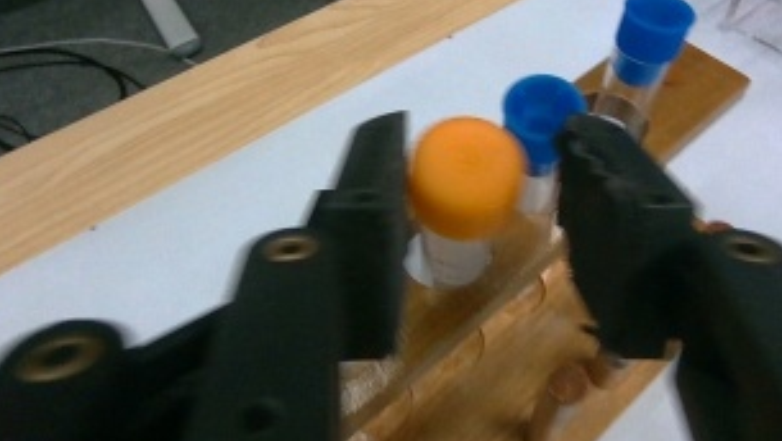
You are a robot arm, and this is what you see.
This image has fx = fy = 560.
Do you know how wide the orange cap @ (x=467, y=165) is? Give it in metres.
0.019

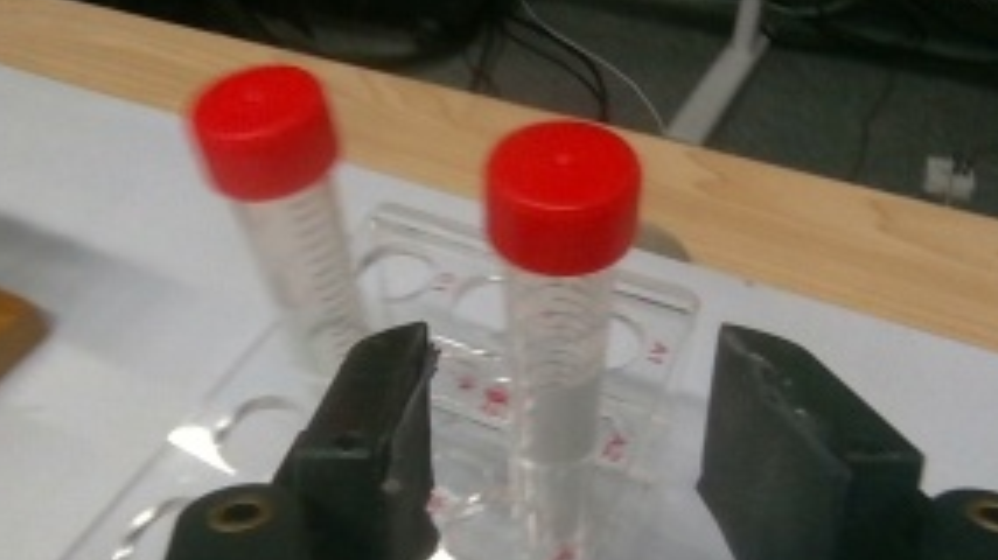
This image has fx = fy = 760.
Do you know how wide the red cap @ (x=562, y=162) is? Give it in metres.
0.018

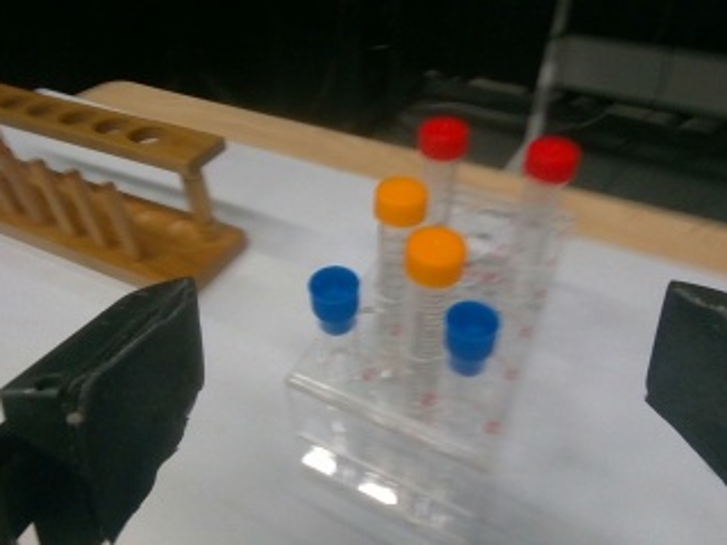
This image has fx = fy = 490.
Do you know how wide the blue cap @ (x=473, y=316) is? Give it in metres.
0.014

